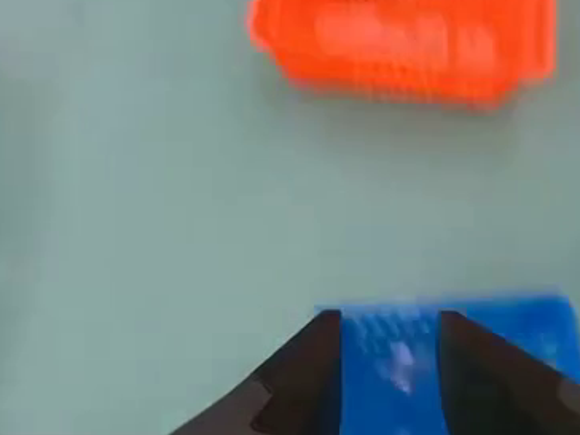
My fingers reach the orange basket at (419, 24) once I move 3 cm to the right, 7 cm up and 24 cm forward.
